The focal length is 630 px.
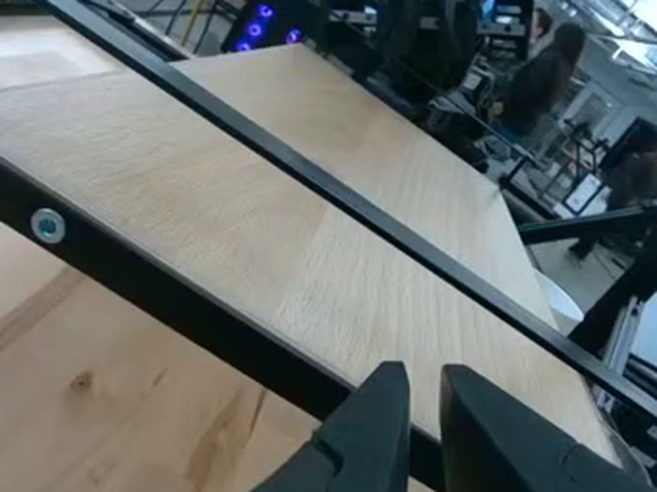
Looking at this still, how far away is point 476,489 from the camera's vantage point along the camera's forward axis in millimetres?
78

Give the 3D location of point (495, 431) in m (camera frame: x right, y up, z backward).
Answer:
(0.021, -0.023, -0.075)

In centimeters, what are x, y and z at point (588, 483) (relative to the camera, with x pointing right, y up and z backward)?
(2.7, -2.4, -6.1)

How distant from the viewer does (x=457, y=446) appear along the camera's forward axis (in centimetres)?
8.6

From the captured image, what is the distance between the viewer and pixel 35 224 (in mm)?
130

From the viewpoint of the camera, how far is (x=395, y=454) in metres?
0.070

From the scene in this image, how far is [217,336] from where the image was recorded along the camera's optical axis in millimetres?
132

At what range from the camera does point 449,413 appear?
9.1 cm

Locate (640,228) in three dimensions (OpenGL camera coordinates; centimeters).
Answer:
(39.1, 2.2, -76.1)

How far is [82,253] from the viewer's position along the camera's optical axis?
0.130 metres

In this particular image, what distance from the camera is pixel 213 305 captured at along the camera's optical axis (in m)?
0.131

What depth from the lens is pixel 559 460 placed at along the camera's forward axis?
6.6 centimetres
